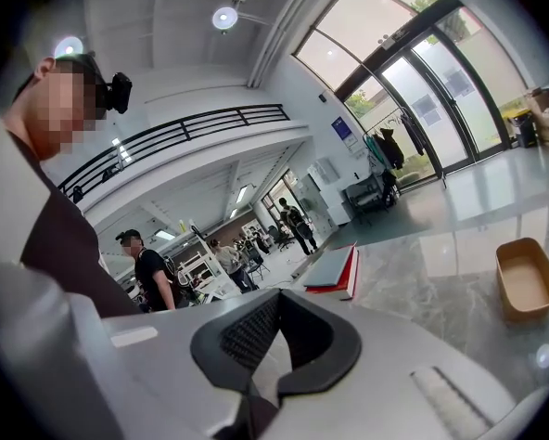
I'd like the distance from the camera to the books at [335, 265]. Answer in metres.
0.49 metres
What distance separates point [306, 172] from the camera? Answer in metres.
3.80 metres
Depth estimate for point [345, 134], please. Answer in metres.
2.50 metres
